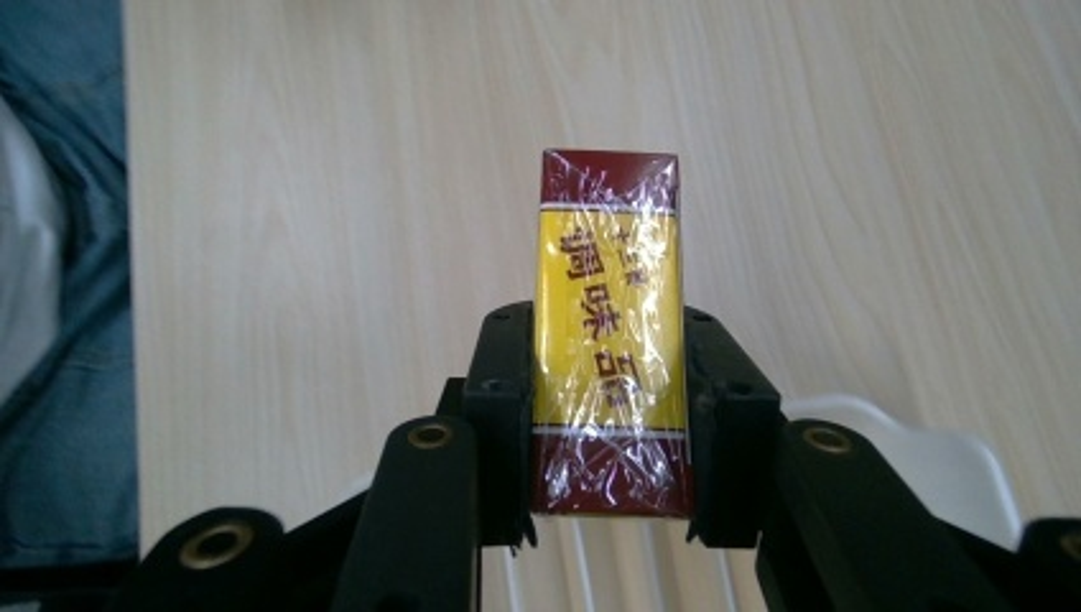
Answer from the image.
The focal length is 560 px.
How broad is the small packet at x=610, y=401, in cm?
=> roughly 2.4 centimetres
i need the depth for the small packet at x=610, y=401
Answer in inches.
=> roughly 3.4 inches
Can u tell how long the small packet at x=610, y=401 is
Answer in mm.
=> roughly 59 millimetres
